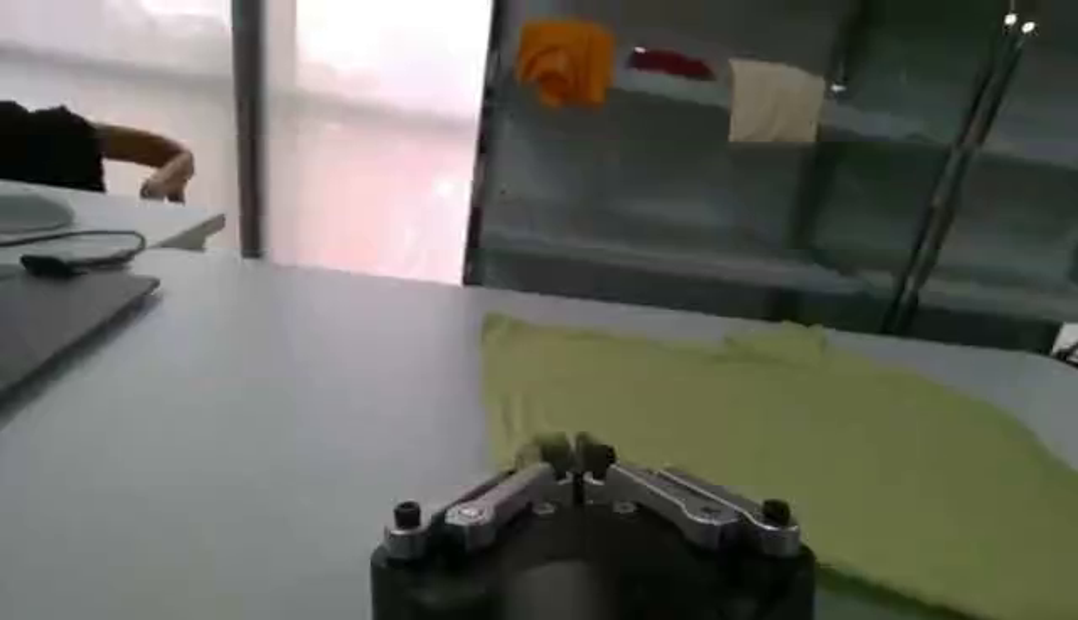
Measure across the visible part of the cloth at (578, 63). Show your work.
Actual span ≈ 18.5 cm
Edges: (517, 63), (612, 63)
Apparent span = 612 − 517 = 95 px
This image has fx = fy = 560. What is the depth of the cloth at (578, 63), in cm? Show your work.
Depth = focal length × actual span ÷ apparent span = 560 × 18.5 ÷ 95 = 109.1 cm
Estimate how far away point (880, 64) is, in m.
1.341
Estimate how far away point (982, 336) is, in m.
1.736
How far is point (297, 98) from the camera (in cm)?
161.0
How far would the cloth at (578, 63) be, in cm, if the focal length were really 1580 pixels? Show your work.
Depth = focal length × actual span ÷ apparent span = 1580 × 18.5 ÷ 95 = 307.7 cm
